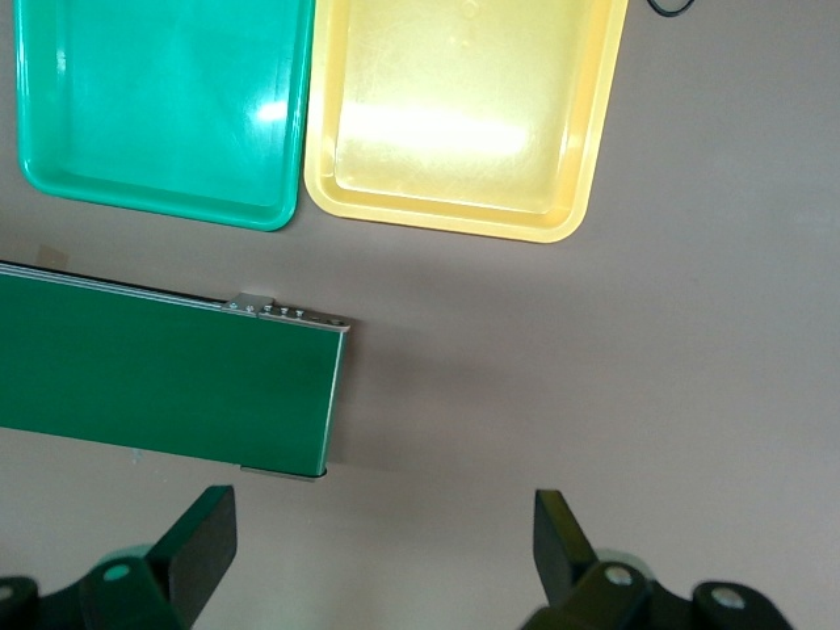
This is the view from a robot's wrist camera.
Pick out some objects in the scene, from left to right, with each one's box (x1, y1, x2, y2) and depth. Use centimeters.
1. green plastic tray: [0, 262, 349, 478], 46.8 cm
2. green plastic tray: [14, 0, 314, 230], 47.2 cm
3. yellow plastic tray: [304, 0, 627, 243], 48.0 cm

